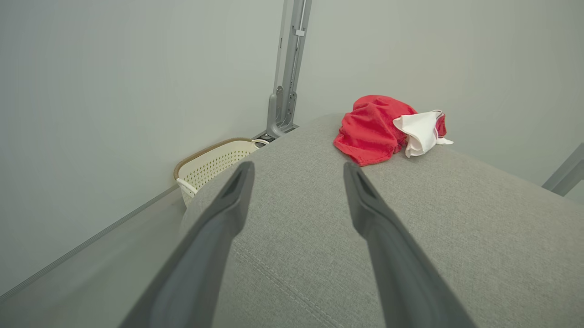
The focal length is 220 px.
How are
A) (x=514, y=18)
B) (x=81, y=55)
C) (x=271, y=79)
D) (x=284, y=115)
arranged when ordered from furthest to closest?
(x=284, y=115), (x=271, y=79), (x=514, y=18), (x=81, y=55)

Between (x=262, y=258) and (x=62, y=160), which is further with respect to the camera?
(x=62, y=160)

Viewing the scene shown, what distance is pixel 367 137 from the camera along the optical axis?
1.331ft

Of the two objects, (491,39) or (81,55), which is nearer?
(81,55)

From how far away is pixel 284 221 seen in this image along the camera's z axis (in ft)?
0.906

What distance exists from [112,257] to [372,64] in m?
0.958

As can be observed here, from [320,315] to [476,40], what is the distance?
816mm

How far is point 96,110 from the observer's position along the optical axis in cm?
41.0

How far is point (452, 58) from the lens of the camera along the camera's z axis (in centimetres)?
66.9

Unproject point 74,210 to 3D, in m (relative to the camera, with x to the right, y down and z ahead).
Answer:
(-0.446, 0.112, 0.438)

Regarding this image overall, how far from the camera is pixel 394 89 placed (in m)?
0.795

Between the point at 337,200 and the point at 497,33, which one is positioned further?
the point at 497,33

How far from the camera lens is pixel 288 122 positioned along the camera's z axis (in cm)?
109.5

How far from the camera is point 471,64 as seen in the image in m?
0.650

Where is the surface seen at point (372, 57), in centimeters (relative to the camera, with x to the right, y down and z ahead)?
(29.1, -35.6, 79.2)

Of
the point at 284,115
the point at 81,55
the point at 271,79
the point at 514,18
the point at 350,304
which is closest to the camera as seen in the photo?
the point at 350,304

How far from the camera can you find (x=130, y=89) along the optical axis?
450 millimetres

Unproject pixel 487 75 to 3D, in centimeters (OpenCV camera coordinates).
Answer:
(58.4, -24.0, 63.8)

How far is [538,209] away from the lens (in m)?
0.338

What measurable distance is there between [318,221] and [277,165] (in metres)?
0.120

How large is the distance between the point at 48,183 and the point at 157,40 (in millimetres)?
343

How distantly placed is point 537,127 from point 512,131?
6.0 centimetres

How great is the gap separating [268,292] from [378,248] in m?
0.199
